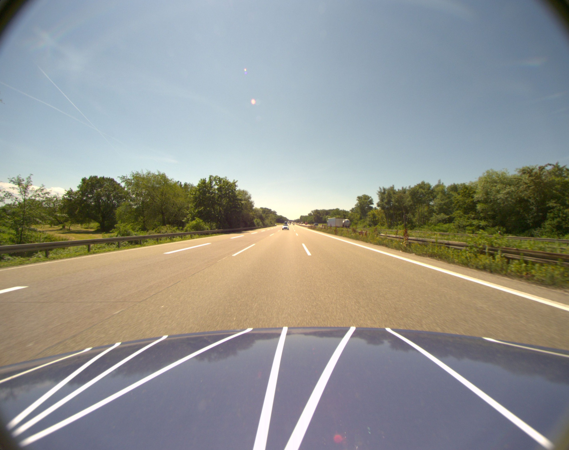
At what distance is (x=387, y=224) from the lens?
205 feet

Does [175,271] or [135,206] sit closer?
[175,271]

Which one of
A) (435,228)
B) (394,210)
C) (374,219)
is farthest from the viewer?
(374,219)

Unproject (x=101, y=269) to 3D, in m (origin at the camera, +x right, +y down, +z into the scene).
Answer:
(-7.03, 1.62, 7.61)

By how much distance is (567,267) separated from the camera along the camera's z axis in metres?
4.66

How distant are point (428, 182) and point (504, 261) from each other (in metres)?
52.7

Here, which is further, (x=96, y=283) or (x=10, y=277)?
(x=10, y=277)

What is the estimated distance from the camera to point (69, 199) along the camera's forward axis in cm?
6404

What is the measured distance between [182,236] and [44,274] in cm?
1486

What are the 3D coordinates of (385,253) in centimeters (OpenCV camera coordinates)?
(549, 143, 1100)

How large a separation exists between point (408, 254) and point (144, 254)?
48.2 ft

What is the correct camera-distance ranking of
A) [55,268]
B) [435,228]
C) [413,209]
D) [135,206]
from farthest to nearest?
[135,206] → [413,209] → [435,228] → [55,268]

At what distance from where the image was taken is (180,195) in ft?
163

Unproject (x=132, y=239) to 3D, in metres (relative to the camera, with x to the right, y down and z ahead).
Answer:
(-11.09, 0.90, 14.43)

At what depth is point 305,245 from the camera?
1458 cm

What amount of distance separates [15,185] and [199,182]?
20700mm

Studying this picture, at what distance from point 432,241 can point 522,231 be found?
29.7 m

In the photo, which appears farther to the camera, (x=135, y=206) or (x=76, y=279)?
(x=135, y=206)

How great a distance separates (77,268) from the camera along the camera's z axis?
794cm

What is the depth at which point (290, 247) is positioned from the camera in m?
14.4

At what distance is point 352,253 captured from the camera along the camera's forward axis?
11.0 metres

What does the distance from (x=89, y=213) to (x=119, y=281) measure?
271ft

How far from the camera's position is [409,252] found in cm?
1081
